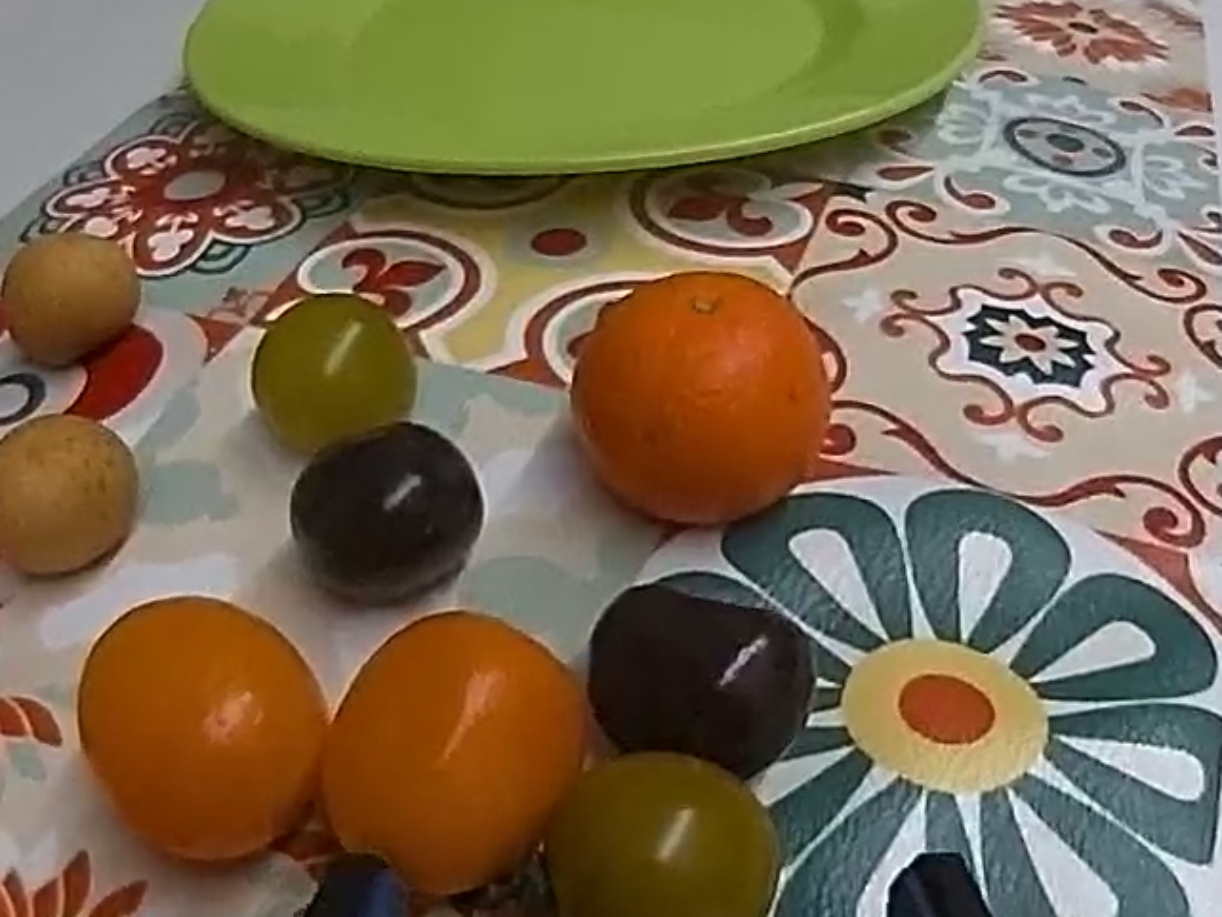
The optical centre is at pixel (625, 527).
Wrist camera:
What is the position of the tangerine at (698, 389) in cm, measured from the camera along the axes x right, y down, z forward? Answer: 0.7, -2.5, 16.7
